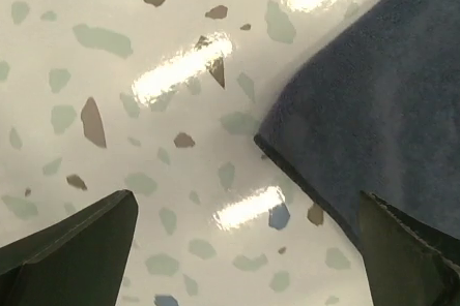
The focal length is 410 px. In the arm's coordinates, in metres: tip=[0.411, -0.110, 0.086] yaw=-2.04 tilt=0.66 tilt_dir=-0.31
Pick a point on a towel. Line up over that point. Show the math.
Towel: pixel (444, 106)
Spot straight below the gripper: (263, 155)
Error right in the picture ~ 0.090 m
Error up in the picture ~ 0.026 m
Picture right, in the arm's axes = (cos(yaw), sin(yaw)) = (cos(-2.04), sin(-2.04)) = (-0.452, -0.892)
Picture up, in the arm's axes = (-sin(yaw), cos(yaw)) = (0.892, -0.452)
Move = error right * picture right + error up * picture up = 0.090 * (-0.452, -0.892) + 0.026 * (0.892, -0.452) = (-0.017, -0.092) m
Goal = tip + move = (0.411, -0.110) + (-0.017, -0.092) = (0.394, -0.202) m
Distance to move = sqrt((-0.017)**2 + (-0.092)**2) = 0.094 m
Lined up before the move (within 0.02 m)? 0.094 >= 0.02, so no
